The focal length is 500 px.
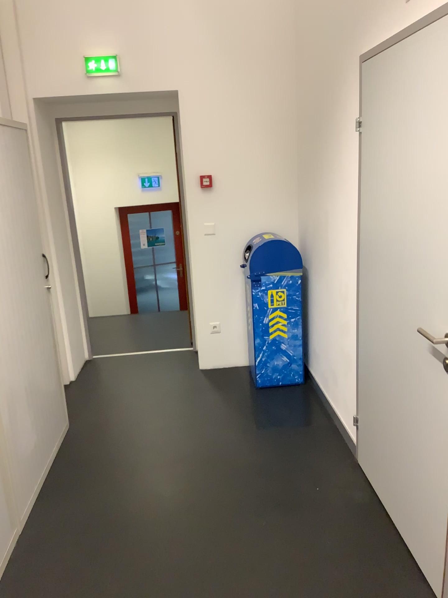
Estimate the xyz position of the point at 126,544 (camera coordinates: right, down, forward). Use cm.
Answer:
(-43, 111, 220)

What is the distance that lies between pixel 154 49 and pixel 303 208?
150 centimetres

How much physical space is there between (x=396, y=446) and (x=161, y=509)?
3.76 ft

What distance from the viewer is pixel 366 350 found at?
2418mm

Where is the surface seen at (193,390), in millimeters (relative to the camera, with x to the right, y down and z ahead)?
(-216, 719, 3688)

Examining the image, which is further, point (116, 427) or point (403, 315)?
point (116, 427)

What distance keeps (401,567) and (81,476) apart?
1639 mm

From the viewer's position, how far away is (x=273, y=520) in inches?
90.4

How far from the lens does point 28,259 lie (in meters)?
2.81

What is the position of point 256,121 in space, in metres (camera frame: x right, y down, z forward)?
(0.24, -1.23, 3.60)

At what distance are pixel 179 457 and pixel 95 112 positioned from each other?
2625mm

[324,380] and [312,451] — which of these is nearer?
[312,451]

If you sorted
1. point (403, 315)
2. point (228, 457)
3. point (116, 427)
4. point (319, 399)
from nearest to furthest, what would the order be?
point (403, 315), point (228, 457), point (116, 427), point (319, 399)

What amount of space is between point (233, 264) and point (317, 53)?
1.58 metres

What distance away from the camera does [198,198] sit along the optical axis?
3.71m

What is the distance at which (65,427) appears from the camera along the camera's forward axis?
3174 mm

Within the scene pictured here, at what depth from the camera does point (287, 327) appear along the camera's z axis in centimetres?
349

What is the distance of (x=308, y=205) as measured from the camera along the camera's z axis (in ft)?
11.4

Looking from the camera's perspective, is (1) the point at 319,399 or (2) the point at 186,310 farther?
(2) the point at 186,310

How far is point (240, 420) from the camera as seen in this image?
3.22 metres

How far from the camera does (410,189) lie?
1791 mm

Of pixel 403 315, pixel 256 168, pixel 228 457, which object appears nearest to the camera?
pixel 403 315

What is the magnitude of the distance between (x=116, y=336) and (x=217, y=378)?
1456 mm
